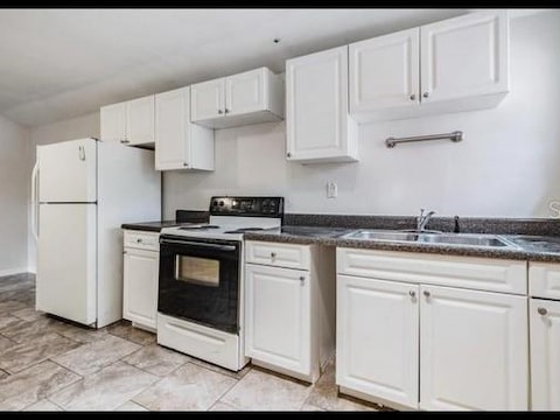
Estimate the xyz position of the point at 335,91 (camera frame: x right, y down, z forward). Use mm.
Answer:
(359, -765, 1975)

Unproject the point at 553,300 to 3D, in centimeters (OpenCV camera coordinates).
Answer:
(107, 35, 119)

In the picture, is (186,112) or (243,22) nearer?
(243,22)

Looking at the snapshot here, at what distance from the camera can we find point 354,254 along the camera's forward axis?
1.57 m

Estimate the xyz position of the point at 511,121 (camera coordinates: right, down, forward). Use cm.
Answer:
(137, -52, 181)

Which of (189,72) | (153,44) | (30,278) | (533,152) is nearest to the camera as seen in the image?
(533,152)

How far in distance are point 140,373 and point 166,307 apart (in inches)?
16.7

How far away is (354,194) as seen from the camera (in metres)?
2.27

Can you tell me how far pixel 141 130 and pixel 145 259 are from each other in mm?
1221

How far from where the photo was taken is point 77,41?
87.1 inches

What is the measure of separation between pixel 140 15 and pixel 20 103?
2.91m

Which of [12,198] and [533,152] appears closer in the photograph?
[533,152]

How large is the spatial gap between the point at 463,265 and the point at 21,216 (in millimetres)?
5567

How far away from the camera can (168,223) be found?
2.84 m

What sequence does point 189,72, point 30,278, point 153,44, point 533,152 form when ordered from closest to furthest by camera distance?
1. point 533,152
2. point 153,44
3. point 189,72
4. point 30,278

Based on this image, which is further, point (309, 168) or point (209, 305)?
point (309, 168)

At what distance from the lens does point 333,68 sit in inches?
77.8

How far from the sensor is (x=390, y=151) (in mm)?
2141

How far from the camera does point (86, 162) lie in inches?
96.8

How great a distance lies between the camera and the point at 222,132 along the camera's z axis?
9.32 ft

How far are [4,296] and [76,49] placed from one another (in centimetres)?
283

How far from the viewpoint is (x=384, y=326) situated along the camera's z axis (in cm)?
149

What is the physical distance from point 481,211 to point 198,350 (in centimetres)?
200
